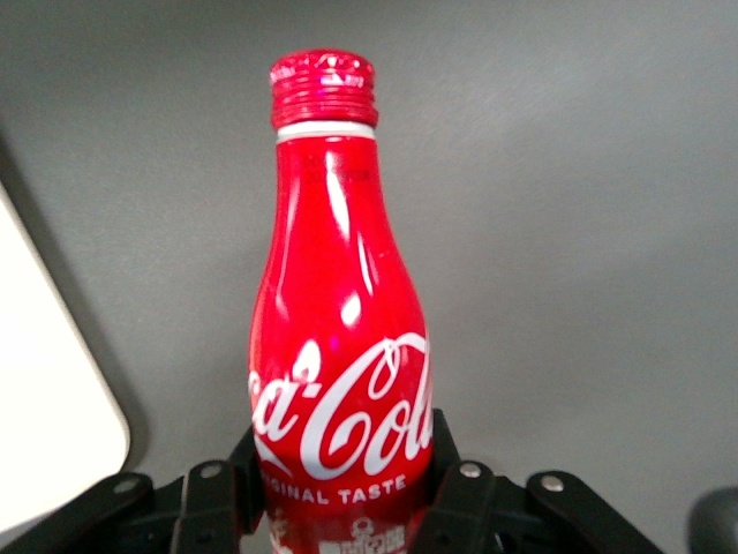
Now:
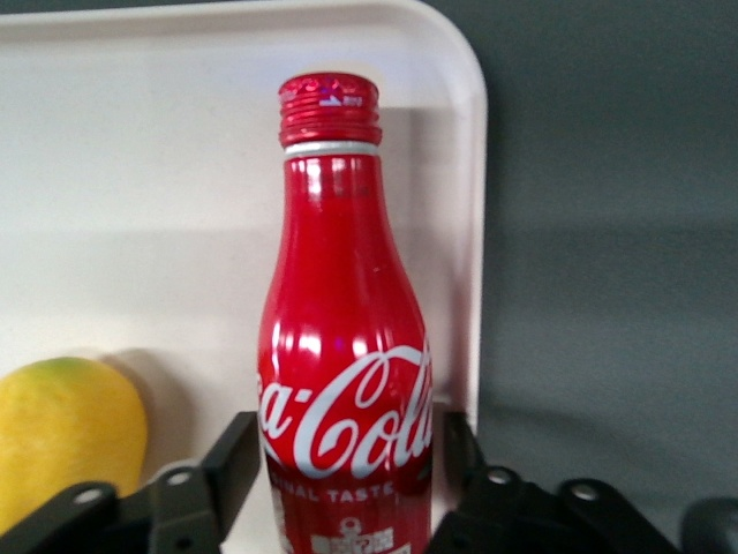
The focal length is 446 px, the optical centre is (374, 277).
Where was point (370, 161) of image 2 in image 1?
moved
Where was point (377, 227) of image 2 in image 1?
moved
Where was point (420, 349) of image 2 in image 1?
moved
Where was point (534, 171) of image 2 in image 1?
[17, 131]
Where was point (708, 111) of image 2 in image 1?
[88, 67]
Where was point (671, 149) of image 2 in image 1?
[81, 92]
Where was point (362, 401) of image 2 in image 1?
moved
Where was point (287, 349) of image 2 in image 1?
moved
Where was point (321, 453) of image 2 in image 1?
moved
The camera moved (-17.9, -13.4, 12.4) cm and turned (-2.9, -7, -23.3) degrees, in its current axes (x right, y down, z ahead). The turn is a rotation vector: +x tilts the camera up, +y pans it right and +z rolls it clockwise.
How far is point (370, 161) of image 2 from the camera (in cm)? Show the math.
Match in image 1: it moved, so can't triangulate
Depth ≈ 11.9 cm
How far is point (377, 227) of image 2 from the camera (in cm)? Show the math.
Match in image 1: it moved, so can't triangulate
Depth ≈ 11.9 cm
